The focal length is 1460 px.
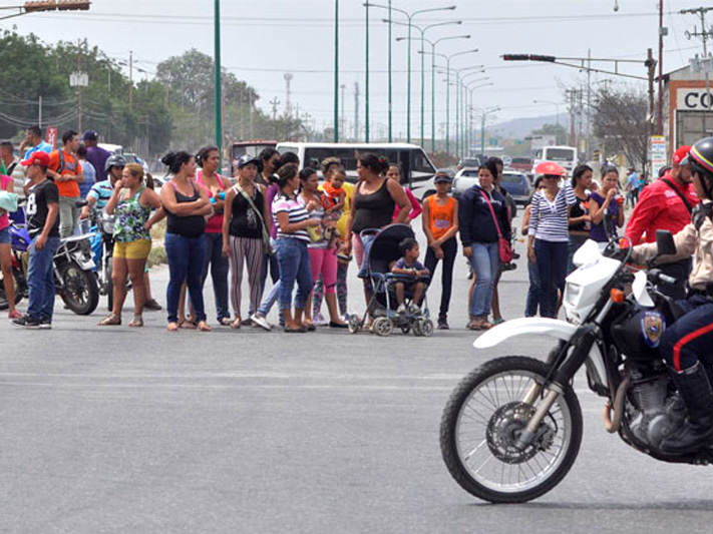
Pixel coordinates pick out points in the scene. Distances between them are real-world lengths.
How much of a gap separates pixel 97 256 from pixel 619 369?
11.3 meters

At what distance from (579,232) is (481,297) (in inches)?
60.0

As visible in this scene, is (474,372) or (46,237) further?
(46,237)

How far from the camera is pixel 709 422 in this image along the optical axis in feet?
21.0

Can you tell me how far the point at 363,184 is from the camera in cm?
1521

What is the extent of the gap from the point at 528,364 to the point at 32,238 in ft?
29.9

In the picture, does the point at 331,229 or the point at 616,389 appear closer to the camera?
the point at 616,389

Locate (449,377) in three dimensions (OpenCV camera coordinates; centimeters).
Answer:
(72, 85, 1129)

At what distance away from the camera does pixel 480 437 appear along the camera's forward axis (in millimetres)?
6620

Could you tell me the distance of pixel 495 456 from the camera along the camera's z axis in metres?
6.57

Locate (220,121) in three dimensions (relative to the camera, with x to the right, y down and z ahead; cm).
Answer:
(-350, -373, 3747)

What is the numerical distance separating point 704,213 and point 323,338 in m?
7.90

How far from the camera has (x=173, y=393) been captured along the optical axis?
10.3 metres

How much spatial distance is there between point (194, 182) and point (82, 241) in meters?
2.22

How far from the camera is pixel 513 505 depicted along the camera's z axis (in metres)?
6.69

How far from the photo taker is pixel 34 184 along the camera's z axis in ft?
48.4

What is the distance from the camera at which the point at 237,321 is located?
1495 centimetres

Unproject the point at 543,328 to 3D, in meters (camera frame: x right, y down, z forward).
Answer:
(0.83, 0.27, 6.50)

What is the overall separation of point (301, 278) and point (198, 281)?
1036 mm

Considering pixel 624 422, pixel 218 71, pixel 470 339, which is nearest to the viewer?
pixel 624 422

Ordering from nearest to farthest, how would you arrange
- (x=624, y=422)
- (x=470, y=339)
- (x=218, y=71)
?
(x=624, y=422) → (x=470, y=339) → (x=218, y=71)

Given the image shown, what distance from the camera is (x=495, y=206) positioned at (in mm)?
15105
